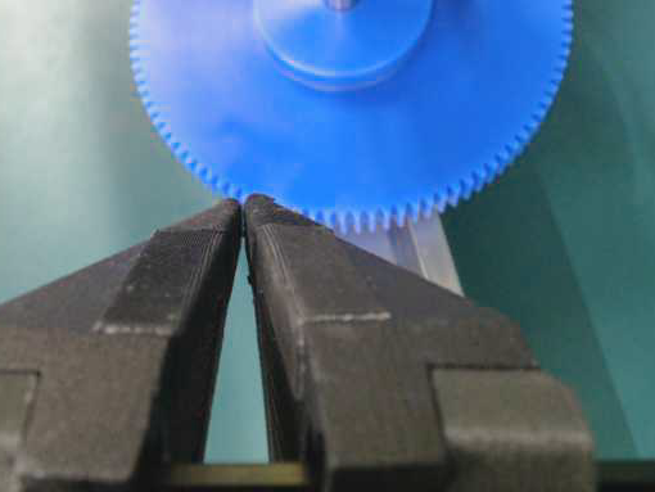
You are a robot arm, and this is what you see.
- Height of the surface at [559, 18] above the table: 50mm
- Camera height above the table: 302mm
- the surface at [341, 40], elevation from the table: 60mm
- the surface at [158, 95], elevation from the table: 51mm
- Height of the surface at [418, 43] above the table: 52mm
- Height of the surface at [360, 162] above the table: 48mm
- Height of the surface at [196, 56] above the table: 51mm
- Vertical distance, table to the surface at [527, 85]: 49mm
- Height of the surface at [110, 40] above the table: 0mm
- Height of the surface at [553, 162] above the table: 0mm
